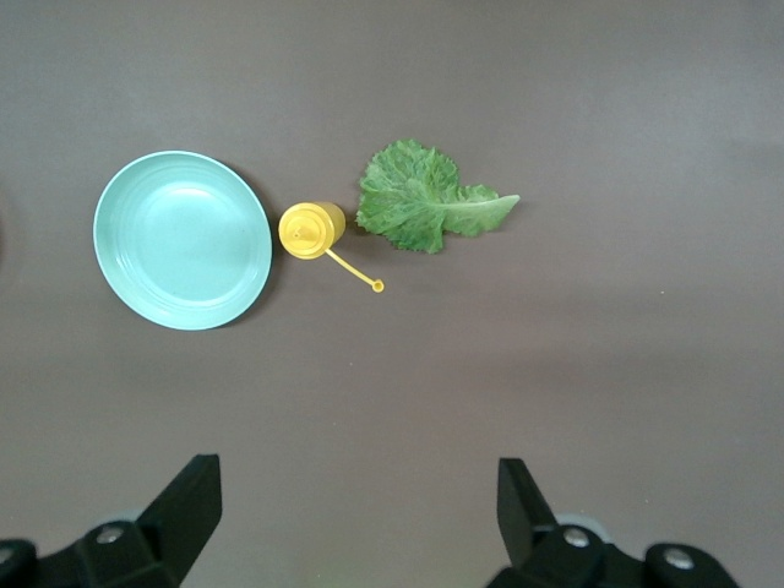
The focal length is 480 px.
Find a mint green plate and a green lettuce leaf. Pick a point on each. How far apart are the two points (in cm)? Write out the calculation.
Mint green plate: at (180, 229), depth ≈ 53.9 cm
Green lettuce leaf: at (414, 199), depth ≈ 51.9 cm
Difference across the image ≈ 26.8 cm
Depth difference = 53.9 - 51.9 = 2.0 cm
Distance = √(difference across the image² + depth difference²) = √(26.8² + 2.0²) = 26.9 cm
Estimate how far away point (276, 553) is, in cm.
63.9
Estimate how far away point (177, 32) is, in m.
0.499
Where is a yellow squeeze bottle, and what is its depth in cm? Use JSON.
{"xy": [311, 227], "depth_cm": 39.5}
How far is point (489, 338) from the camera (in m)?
0.570
